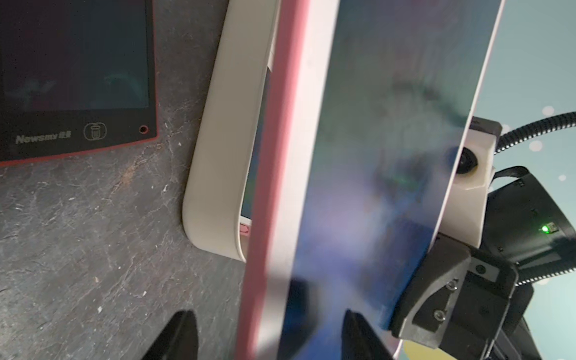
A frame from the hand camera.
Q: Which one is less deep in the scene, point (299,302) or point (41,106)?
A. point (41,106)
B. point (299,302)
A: B.
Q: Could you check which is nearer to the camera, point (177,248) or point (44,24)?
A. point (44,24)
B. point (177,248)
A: A.
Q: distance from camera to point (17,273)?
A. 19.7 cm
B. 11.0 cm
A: A.
